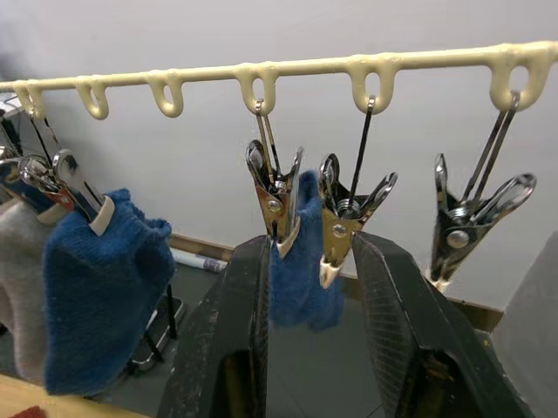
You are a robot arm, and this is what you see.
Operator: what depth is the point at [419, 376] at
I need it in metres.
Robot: 0.062 m
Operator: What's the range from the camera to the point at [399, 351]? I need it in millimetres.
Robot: 66 mm
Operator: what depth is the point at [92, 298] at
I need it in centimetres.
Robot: 20.3 cm
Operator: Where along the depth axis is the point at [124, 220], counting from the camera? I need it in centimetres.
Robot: 19.2 cm
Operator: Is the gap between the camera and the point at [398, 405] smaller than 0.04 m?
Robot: nope
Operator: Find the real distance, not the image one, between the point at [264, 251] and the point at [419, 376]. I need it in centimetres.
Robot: 4.4 cm
